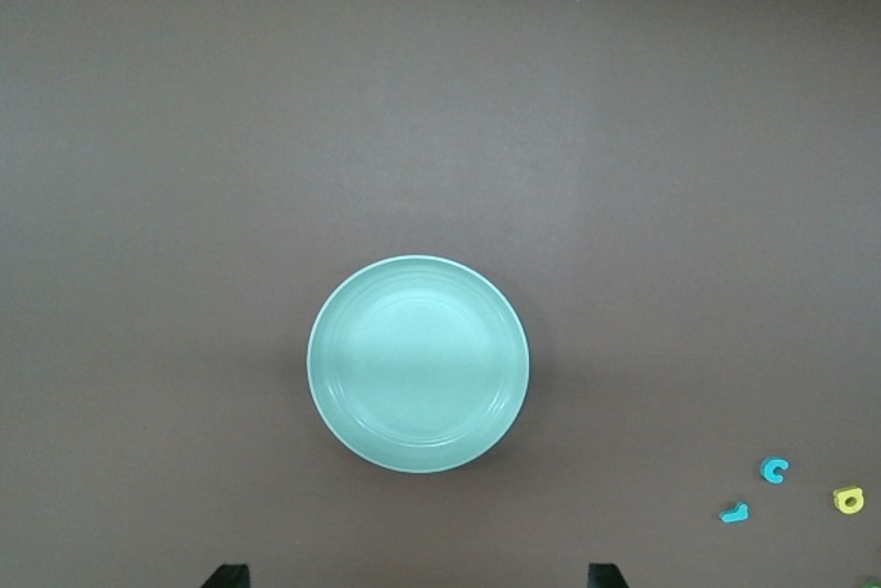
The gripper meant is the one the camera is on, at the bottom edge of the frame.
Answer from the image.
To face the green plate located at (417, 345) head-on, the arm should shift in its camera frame up.
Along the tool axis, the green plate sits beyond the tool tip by 36.9 centimeters.
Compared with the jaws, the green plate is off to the left.
